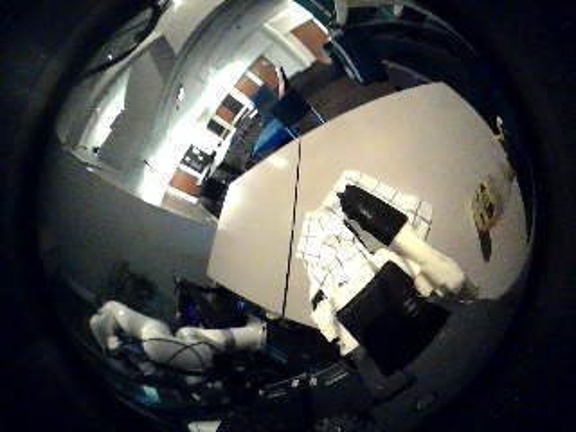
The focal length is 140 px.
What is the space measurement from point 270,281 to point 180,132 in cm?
612.9

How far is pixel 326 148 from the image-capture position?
544 millimetres

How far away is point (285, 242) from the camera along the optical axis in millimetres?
500

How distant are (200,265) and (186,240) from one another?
468 mm

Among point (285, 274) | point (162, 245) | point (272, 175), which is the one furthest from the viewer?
point (162, 245)

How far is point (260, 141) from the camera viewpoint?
203.5cm

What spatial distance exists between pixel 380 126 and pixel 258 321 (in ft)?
2.997

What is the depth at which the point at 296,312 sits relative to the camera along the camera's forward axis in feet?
1.165

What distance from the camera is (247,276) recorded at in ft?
1.894

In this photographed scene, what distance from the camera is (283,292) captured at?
41.3 cm

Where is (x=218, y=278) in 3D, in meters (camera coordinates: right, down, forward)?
(-0.441, 0.424, 0.778)

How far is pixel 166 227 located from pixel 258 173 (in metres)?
1.627

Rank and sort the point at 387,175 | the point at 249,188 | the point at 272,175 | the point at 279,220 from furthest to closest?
the point at 249,188 → the point at 272,175 → the point at 279,220 → the point at 387,175

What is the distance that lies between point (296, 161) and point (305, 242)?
42.0 cm

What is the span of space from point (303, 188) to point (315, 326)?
0.482 metres

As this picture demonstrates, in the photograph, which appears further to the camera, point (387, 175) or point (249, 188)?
point (249, 188)

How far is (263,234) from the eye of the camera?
61.2cm

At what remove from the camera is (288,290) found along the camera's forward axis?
1.321 feet

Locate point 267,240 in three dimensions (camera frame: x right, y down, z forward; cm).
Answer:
(-8.3, 11.8, 57.6)

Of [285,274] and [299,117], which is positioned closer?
[285,274]

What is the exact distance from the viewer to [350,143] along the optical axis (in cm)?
46.4

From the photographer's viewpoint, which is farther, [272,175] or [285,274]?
[272,175]

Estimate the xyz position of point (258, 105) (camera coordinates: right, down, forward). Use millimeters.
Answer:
(-607, -2304, 2407)
